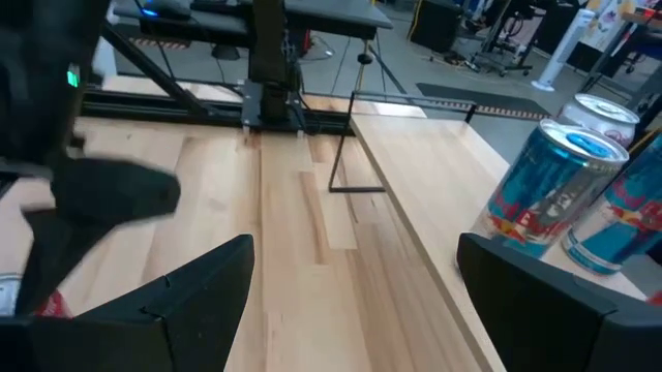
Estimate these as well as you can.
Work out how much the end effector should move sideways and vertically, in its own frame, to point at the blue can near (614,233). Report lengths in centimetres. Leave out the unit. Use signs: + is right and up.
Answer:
(23.9, -8.2)
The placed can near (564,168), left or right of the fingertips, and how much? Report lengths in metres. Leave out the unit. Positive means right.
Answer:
0.131
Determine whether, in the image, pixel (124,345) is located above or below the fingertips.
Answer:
below
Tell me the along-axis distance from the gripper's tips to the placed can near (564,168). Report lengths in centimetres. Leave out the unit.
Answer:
9.6
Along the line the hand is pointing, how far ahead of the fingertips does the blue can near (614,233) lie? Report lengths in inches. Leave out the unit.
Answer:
6.4
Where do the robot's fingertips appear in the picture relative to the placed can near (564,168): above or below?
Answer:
below
